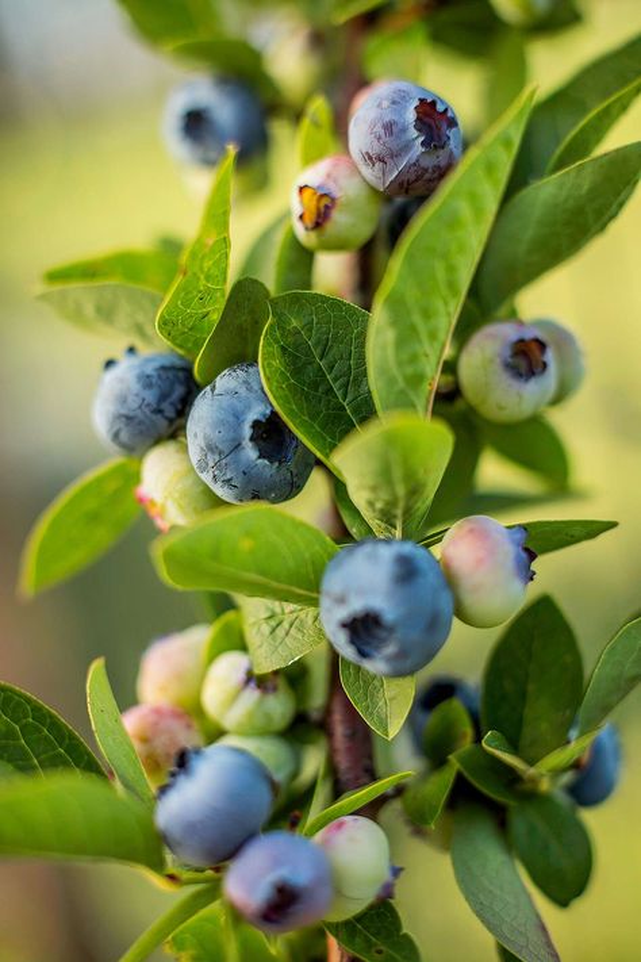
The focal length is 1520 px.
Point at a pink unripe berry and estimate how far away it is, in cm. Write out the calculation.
Location: (486, 570)
Edge pixels: (480, 514), (491, 627)
Size in pixels = sqrt((491 - 480)^2 + (627 - 514)^2) = 114 px
Real size ≈ 1.2 cm
Distance from the camera = focal length * real size / size in pixels = 1520 * 1.2 / 114 = 16.0 cm
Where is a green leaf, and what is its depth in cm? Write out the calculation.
Location: (437, 271)
Edge pixels: (380, 409), (529, 92)
Size in pixels = sqrt((529 - 380)^2 + (409 - 92)^2) = 350 px
Real size ≈ 3.6 cm
Distance from the camera = focal length * real size / size in pixels = 1520 * 3.6 / 350 = 15.6 cm
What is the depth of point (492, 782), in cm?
19.3
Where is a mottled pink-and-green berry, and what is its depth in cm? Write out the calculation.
Location: (405, 138)
Edge pixels: (382, 84), (428, 195)
Size in pixels = sqrt((428 - 382)^2 + (195 - 84)^2) = 120 px
Real size ≈ 1.5 cm
Distance from the camera = focal length * real size / size in pixels = 1520 * 1.5 / 120 = 19.0 cm
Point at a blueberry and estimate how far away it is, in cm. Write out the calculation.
Location: (245, 441)
Edge pixels: (210, 384), (280, 501)
Size in pixels = sqrt((280 - 210)^2 + (501 - 384)^2) = 136 px
Real size ≈ 1.5 cm
Distance from the camera = focal length * real size / size in pixels = 1520 * 1.5 / 136 = 16.8 cm
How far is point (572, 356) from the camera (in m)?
0.21
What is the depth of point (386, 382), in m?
0.16
